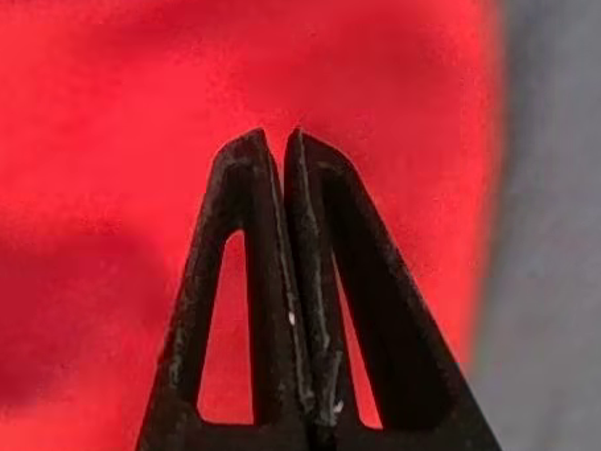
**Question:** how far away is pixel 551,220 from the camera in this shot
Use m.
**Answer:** 0.155m

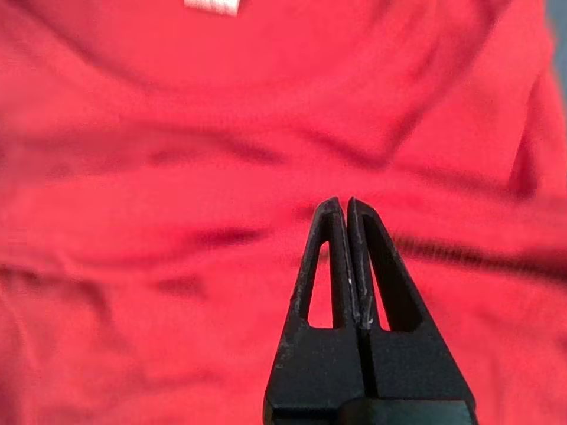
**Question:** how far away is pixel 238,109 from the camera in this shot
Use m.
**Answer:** 0.174m

